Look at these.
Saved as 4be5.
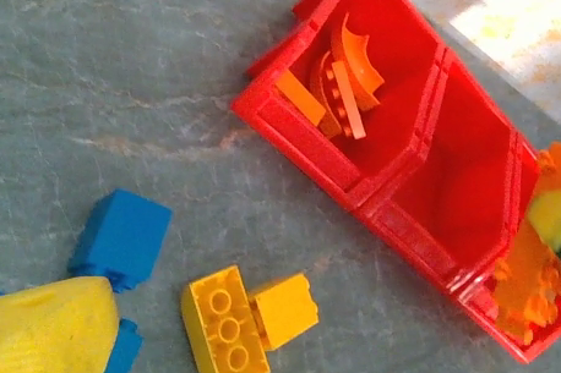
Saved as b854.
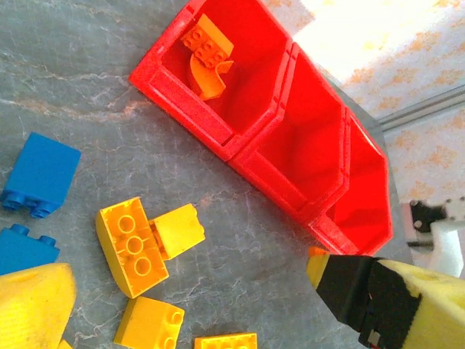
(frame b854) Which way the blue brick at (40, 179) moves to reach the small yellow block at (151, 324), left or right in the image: right.
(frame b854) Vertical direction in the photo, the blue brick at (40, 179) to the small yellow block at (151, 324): down.
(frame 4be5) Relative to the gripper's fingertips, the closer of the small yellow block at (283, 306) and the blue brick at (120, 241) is the blue brick.
